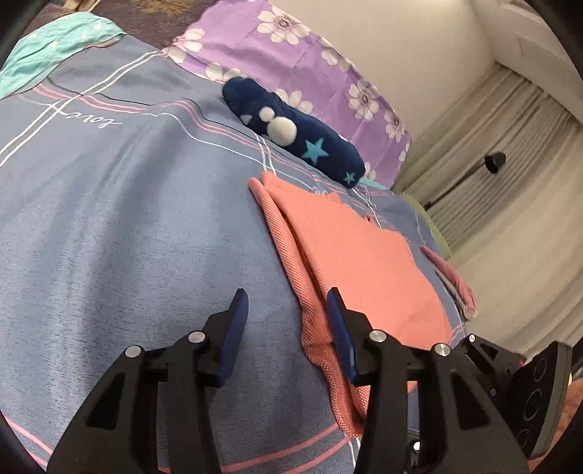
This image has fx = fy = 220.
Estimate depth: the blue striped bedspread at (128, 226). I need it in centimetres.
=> Around 10.1 centimetres
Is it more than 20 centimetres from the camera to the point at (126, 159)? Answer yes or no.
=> No
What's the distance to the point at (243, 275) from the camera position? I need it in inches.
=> Around 5.5 inches
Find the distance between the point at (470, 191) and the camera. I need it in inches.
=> Around 43.5 inches
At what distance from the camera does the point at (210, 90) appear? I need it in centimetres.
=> Around 38.4 centimetres
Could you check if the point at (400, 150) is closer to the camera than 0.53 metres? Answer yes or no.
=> No
